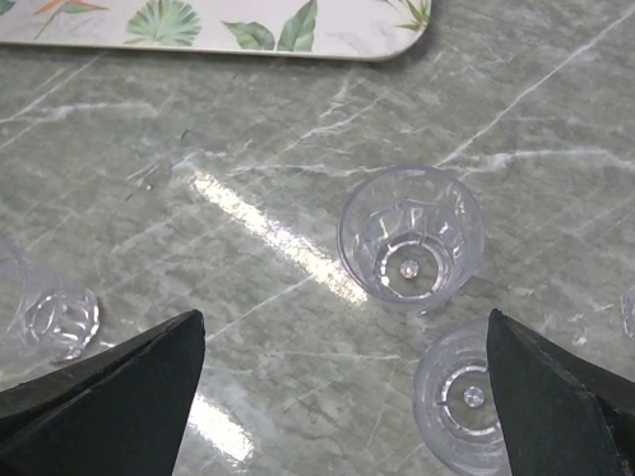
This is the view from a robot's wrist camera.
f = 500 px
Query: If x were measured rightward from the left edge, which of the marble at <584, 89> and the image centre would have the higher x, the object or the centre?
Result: the object
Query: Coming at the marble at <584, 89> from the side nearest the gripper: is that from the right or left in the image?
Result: left
